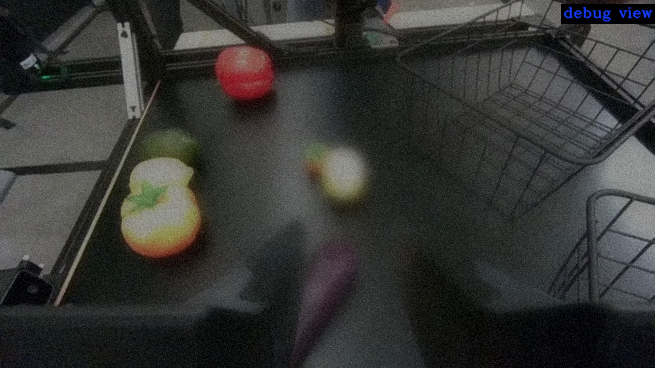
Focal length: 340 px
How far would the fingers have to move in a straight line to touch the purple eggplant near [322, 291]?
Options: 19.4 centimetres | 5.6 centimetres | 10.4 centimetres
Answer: 19.4 centimetres
